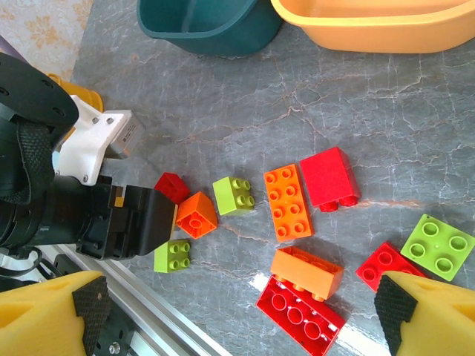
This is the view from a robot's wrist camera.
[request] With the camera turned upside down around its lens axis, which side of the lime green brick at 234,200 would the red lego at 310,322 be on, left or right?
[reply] left
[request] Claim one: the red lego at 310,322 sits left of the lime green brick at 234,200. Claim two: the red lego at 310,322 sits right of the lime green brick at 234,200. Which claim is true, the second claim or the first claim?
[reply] the second claim
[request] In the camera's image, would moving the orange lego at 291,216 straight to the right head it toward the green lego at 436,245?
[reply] yes
